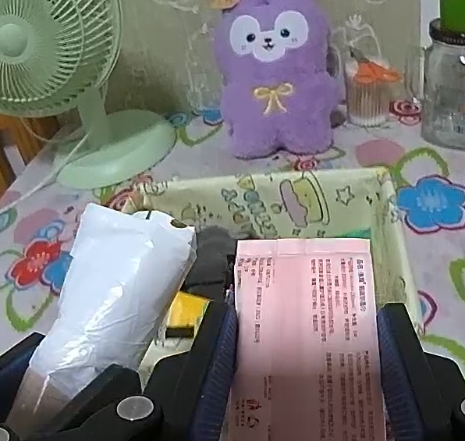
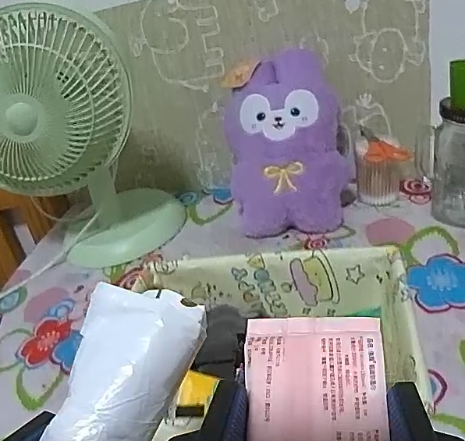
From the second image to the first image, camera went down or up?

down

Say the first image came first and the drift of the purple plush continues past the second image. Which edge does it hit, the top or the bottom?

the bottom

